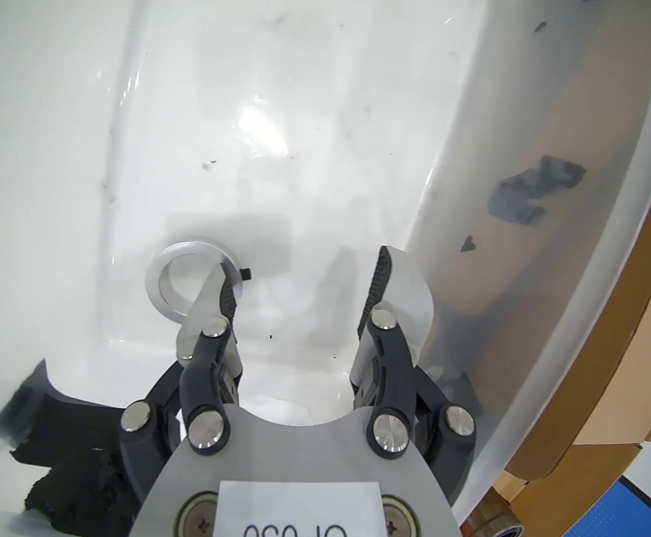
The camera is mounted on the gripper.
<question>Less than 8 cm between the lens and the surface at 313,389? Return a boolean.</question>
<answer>False</answer>
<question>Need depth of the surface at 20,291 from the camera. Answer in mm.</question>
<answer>120 mm.</answer>
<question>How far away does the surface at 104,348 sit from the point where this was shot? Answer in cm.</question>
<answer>13.9 cm.</answer>
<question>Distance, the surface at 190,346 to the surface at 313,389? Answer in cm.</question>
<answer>12.2 cm.</answer>
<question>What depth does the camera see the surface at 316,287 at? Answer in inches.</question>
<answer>6.3 in.</answer>
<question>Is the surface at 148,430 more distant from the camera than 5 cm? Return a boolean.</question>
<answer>True</answer>
